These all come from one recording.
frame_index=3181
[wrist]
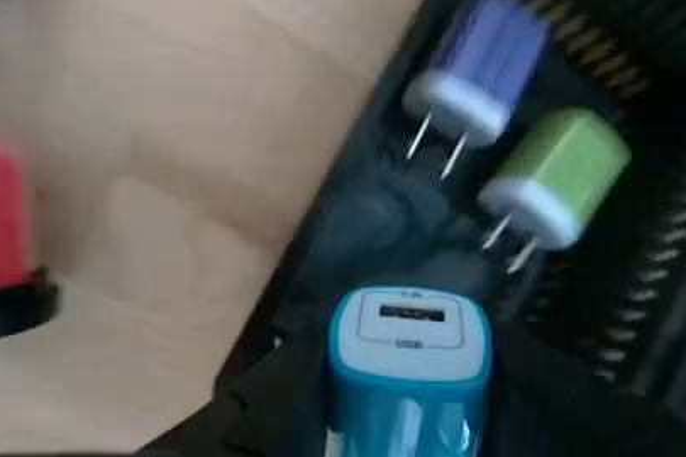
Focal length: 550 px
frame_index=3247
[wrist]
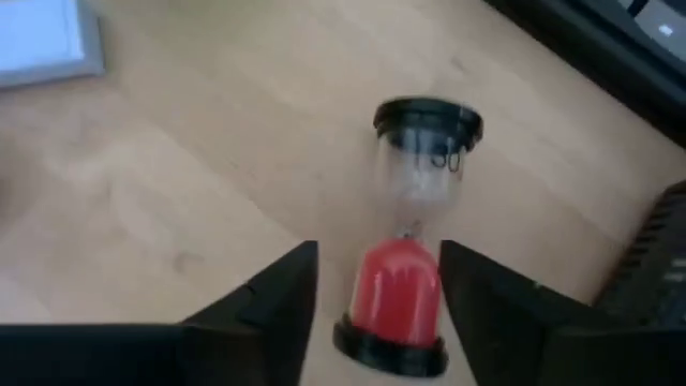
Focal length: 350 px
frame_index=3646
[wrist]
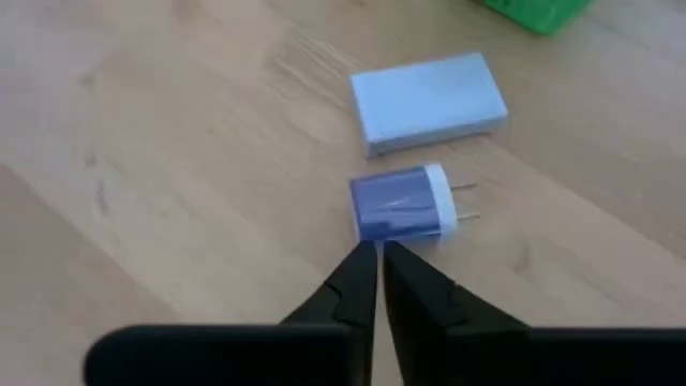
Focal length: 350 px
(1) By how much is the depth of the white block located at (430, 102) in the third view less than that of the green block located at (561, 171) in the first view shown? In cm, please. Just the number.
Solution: 2.9
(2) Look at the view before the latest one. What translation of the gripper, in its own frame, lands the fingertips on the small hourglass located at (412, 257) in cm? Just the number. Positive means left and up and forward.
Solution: [-1.7, -1.8, +2.7]
